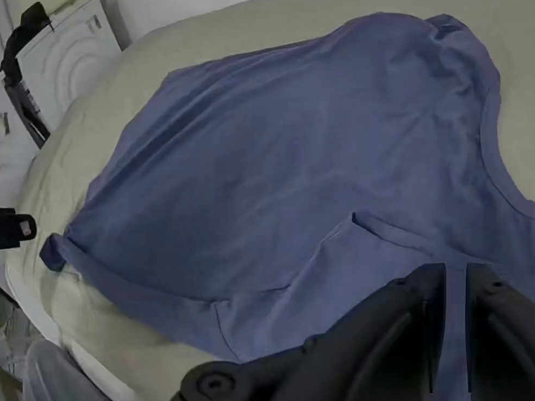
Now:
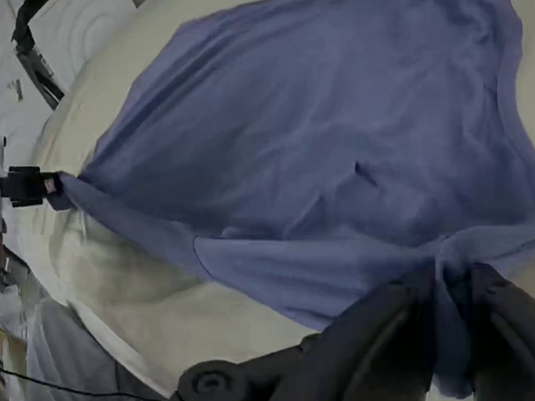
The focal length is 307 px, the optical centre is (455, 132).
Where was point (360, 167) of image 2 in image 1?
[356, 218]
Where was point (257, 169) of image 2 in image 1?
[258, 218]
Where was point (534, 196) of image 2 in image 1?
[520, 235]
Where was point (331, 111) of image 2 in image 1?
[327, 162]
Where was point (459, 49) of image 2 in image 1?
[443, 101]
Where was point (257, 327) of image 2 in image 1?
hidden
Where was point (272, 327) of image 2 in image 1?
hidden
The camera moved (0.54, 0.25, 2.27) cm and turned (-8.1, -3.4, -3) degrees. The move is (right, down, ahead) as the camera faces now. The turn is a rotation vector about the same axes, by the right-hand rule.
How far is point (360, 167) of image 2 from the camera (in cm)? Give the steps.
In image 1: (356, 218)
Lens distortion: small
With the camera's turn undone = (356, 218) rotated by (8.1, 3.4, 3) degrees = (375, 167)
Shift in x = 375 − 360 = 15 px
Pixels from centre = 375 − 455 = -80 px
Depth = (focal length × move right − pixels from centre × move ahead) ÷ shift = (307 × 0.54 − (-80) × 2.27) ÷ 15 = (165.78 − (-181.6)) ÷ 15 = 347.38 ÷ 15 = 23.2 cm
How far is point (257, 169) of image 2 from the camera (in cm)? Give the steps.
In image 1: (258, 218)
Lens distortion: too large to triangulate
Depth by eye ≈ 23.5 cm
